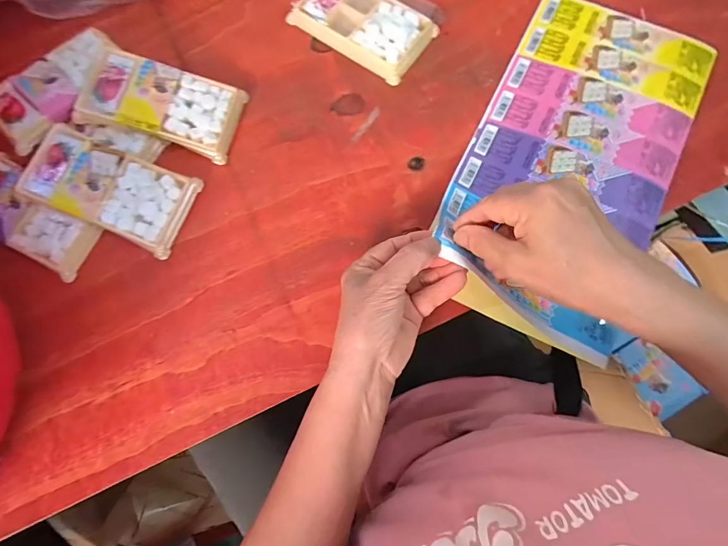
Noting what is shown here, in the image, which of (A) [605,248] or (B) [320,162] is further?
(B) [320,162]

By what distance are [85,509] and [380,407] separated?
78.4cm

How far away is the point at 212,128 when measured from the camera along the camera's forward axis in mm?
341

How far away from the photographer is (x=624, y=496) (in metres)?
0.179

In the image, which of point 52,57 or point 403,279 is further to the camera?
point 52,57

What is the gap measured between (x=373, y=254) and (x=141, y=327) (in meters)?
0.213

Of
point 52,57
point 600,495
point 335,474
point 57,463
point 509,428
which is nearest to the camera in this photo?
point 600,495

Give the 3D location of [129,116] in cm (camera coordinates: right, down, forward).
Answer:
(-21.1, -14.1, 32.9)

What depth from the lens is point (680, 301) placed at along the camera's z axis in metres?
0.207

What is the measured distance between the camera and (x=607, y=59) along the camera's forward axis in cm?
35.2

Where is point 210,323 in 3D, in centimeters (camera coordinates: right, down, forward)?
(-13.6, 4.4, 32.2)

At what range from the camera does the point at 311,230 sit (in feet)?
1.091

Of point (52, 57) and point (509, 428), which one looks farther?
point (52, 57)

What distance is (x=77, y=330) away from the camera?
1.017ft

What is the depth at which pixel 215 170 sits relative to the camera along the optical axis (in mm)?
347

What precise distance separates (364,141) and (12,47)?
14.54 inches

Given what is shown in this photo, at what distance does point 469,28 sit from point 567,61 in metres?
0.102

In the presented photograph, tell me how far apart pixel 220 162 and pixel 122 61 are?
0.403 ft

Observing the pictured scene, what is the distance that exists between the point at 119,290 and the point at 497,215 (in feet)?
1.054

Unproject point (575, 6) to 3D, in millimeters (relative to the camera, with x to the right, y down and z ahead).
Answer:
(212, -267, 366)

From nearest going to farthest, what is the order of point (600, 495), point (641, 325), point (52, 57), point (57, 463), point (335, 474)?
point (600, 495)
point (641, 325)
point (335, 474)
point (57, 463)
point (52, 57)

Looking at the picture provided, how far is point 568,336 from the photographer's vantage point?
29.4 cm

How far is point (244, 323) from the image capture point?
0.321m
